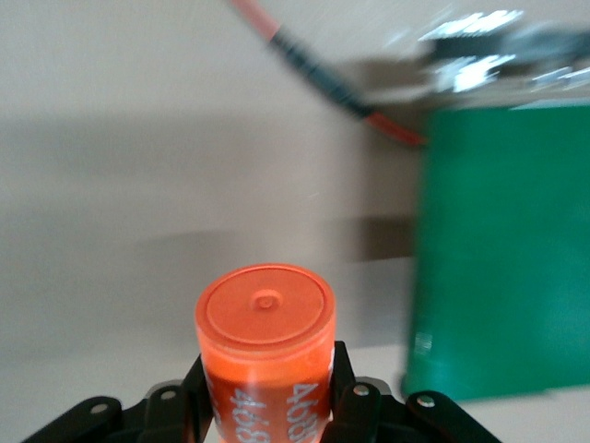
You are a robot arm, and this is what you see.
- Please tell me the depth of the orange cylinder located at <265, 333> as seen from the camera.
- approximately 110 mm
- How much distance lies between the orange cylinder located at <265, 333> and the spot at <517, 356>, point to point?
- approximately 142 mm
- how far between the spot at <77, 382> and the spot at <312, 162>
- approximately 218 mm
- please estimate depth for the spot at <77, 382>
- approximately 243 mm
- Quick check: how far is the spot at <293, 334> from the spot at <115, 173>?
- approximately 140 mm
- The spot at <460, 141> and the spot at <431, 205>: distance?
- approximately 27 mm
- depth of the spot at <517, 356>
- approximately 178 mm
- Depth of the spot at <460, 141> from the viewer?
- approximately 134 mm
